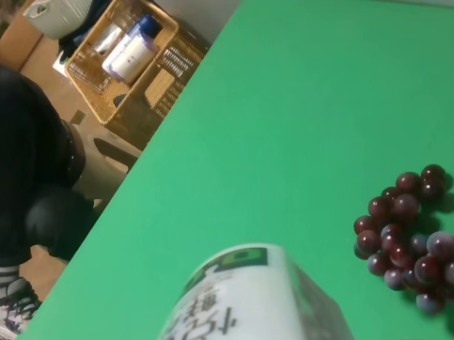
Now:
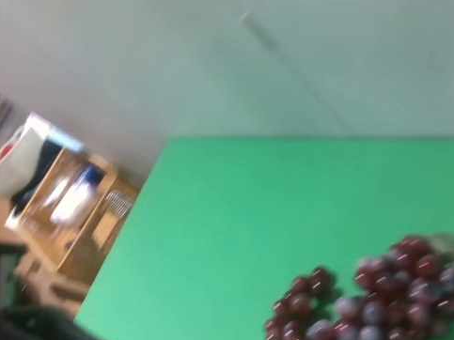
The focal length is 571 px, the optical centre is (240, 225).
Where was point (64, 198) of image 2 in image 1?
[117, 48]
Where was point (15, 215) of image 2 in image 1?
[63, 59]
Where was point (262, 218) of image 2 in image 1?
[362, 97]
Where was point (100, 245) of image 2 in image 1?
[151, 105]
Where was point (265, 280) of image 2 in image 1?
[357, 171]
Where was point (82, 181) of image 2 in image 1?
[137, 31]
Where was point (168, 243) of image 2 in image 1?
[240, 112]
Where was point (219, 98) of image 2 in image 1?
out of view
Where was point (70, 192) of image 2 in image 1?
[123, 41]
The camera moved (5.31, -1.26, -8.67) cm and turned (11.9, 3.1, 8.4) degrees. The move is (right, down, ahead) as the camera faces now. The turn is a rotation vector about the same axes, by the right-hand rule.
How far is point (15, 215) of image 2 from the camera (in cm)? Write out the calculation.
Match in image 1: (63, 59)
Lens distortion: small
Without the rotation = (63, 59) rotated by (-11.9, -3.1, -8.4) degrees = (21, 209)
Shift in x = 21 - 15 = 6 px, too small to triangulate
Depth by eye: about 190.9 cm
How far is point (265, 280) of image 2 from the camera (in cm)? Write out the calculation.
Match in image 1: (357, 171)
Lens distortion: small
Without the rotation = (357, 171) rotated by (-11.9, -3.1, -8.4) degrees = (325, 275)
Shift in x = 325 - 265 = 60 px
Pixels from centre = 325 - 240 = 85 px
Depth = (focal length * move right - pixels from centre * move ahead) / shift = (571 * 5.31 - 85 * (-8.67)) / 60 = (3032.01 - (-736.95)) / 60 = 3768.96 / 60 = 62.8 cm
